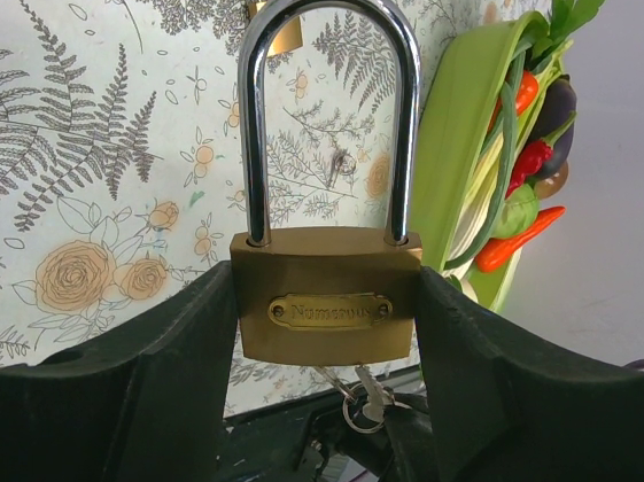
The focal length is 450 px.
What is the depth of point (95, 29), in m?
0.206
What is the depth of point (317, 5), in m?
0.104
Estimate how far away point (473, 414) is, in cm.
8.0
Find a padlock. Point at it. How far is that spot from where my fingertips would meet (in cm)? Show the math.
Where the fingertips would meet: pixel (326, 275), depth: about 14.9 cm
Padlock: pixel (325, 294), depth: about 13.7 cm
Forward = object depth - fingertip depth = 13.7 - 14.9 = -1.2 cm
Right of the fingertips: about 0.0 cm
Down from the fingertips: about 0.4 cm
Total distance = sqrt(forward^2 + right^2 + down^2) = sqrt((-1.2)^2 + 0.0^2 + 0.4^2) = 1.3 cm
